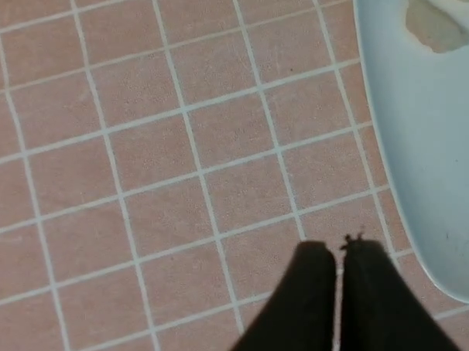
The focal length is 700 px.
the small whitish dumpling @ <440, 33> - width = 2 cm.
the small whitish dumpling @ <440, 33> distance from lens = 42 cm.
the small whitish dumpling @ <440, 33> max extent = 4 cm.
